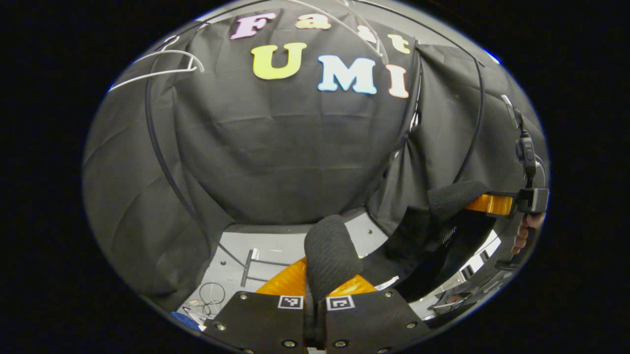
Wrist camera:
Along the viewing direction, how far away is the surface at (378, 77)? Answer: ~61.9 centimeters
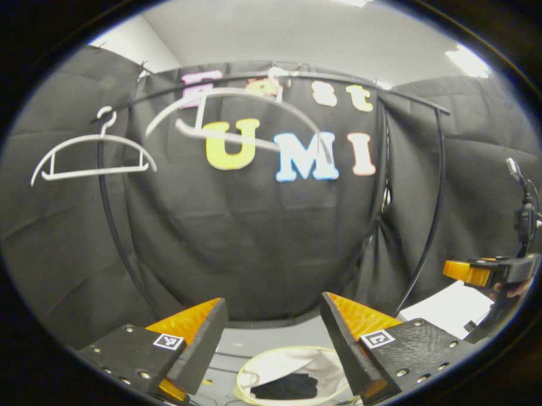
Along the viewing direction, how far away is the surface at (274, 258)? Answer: ~79.5 centimeters
